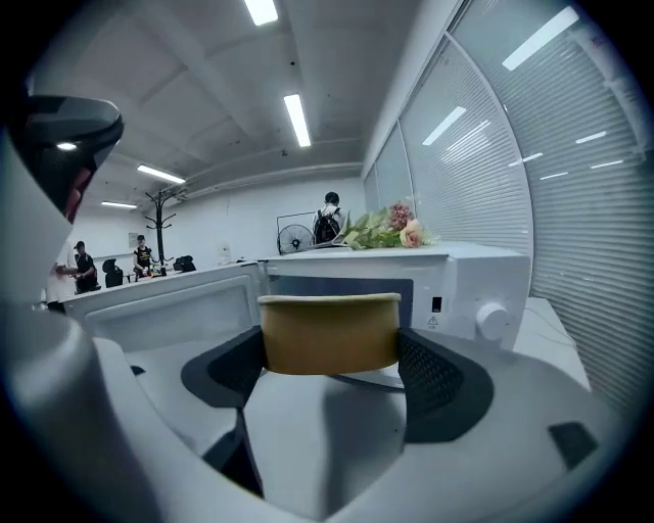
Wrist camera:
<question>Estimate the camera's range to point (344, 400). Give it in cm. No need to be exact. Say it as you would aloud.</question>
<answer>twenty-four centimetres</answer>
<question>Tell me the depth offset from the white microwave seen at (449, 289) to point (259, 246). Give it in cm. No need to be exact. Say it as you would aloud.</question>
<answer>four hundred thirty-eight centimetres</answer>
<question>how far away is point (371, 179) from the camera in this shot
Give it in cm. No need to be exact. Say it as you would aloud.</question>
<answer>three hundred twenty-five centimetres</answer>
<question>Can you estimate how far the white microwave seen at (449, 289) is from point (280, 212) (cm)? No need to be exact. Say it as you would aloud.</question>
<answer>four hundred seventy-five centimetres</answer>
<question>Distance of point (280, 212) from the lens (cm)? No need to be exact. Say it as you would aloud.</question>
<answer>four hundred forty-two centimetres</answer>
